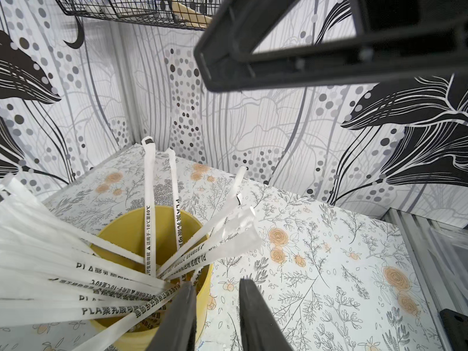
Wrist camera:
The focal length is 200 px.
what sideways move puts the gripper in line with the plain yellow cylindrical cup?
0.096 metres left

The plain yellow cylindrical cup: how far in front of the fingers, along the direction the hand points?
0.101 metres

